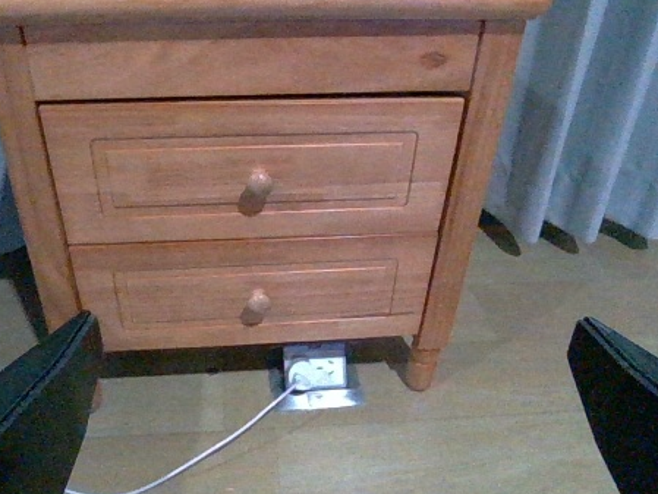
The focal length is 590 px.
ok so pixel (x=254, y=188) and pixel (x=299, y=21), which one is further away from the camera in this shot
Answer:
Pixel (x=254, y=188).
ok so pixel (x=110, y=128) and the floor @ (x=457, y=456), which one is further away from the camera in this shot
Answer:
The floor @ (x=457, y=456).
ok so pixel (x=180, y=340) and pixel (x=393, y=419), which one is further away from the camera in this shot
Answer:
Pixel (x=393, y=419).
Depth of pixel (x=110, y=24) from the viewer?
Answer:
16.3 inches.
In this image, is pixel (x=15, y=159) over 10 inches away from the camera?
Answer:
Yep.
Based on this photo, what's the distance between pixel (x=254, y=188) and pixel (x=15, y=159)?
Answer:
7.9 inches.
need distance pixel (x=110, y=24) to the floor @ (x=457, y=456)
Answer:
22.6 inches.
